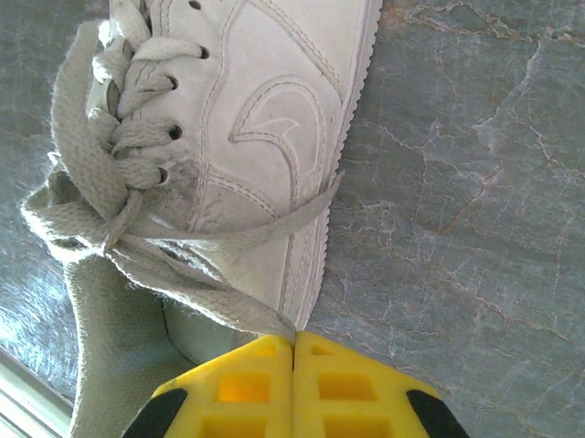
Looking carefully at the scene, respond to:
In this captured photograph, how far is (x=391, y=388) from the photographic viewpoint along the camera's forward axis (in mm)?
65

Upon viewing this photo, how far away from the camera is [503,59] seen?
0.483 feet

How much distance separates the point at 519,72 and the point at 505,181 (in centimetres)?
4.6

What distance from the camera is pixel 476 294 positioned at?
6.94 inches

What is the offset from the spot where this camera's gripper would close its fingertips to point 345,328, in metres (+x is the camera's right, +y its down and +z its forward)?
(0.027, 0.029, 0.110)

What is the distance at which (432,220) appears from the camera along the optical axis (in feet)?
0.568

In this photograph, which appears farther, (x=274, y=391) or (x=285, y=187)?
(x=285, y=187)

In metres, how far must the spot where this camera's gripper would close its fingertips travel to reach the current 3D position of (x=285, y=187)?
0.050

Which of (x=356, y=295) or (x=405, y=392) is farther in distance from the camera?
(x=356, y=295)

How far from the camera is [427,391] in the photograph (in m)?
0.065

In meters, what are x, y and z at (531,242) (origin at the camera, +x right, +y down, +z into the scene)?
(0.108, 0.012, 0.163)

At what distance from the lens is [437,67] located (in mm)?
155

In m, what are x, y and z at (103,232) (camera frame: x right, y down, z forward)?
(-0.041, 0.003, 0.076)

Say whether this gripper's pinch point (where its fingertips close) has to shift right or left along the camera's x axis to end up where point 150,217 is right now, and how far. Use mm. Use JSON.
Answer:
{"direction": "left", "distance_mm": 34}

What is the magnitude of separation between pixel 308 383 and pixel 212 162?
0.199ft

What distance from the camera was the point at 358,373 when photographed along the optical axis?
0.071 meters

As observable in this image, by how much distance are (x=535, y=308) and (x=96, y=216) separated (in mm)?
189

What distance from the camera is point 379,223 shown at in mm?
181

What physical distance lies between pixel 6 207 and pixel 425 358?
29.9 cm

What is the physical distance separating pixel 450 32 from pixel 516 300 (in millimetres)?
128

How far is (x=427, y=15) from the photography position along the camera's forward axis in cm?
15.1

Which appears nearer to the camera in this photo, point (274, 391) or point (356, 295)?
point (274, 391)

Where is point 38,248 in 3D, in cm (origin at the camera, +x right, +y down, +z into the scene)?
(-18.8, 2.4, 25.8)

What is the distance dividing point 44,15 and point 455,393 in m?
0.316

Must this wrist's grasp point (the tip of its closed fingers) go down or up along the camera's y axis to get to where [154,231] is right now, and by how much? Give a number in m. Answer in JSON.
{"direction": "up", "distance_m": 0.032}

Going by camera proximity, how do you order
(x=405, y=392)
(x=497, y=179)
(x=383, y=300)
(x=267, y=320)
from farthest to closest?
1. (x=383, y=300)
2. (x=497, y=179)
3. (x=267, y=320)
4. (x=405, y=392)

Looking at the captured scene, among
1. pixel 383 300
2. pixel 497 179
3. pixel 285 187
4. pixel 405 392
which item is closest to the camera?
pixel 405 392
